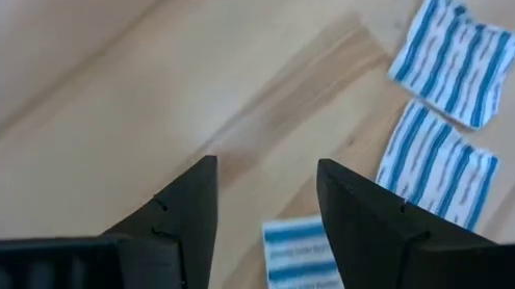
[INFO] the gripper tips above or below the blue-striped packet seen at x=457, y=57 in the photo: below
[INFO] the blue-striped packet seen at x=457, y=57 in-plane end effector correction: 10.0 centimetres right; 2.4 centimetres up
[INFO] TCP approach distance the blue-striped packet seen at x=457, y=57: 7.4 centimetres
